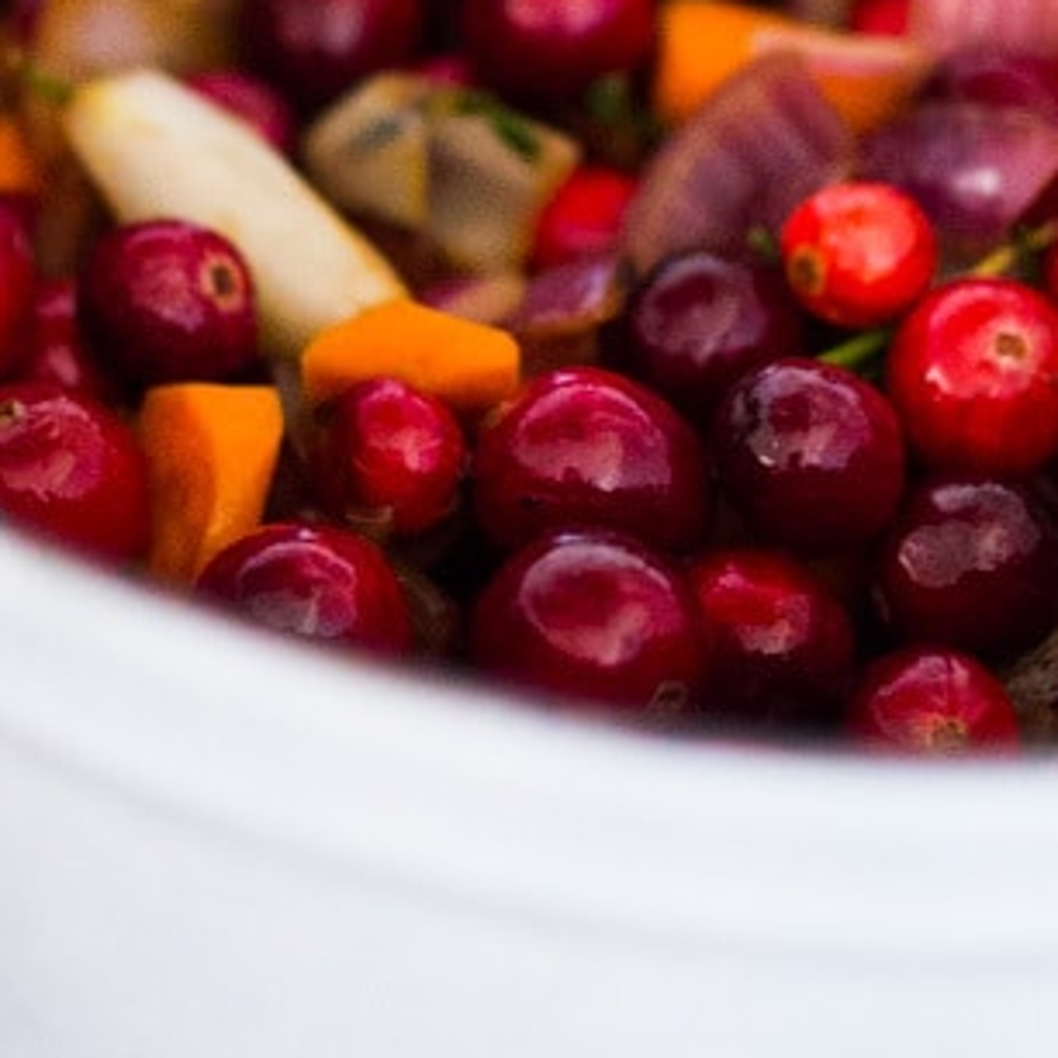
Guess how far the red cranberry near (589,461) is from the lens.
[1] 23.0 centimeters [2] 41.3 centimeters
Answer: [2]
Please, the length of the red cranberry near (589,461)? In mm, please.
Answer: 17 millimeters.
